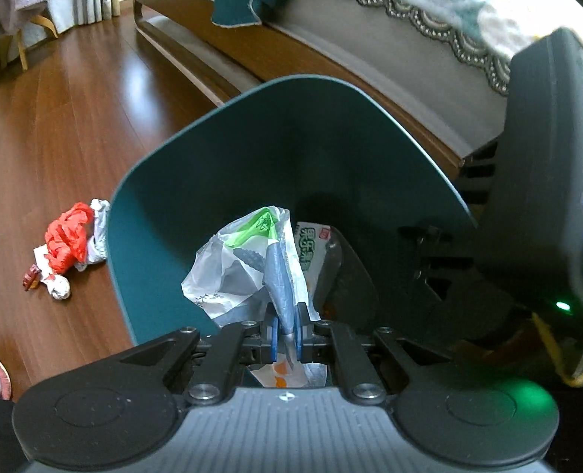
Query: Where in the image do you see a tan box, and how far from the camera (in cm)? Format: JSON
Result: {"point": null, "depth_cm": null}
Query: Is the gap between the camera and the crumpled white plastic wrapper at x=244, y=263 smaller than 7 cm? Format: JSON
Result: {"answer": false}
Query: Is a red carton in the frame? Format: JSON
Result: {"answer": false}
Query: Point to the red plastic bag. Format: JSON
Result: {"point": [65, 240]}
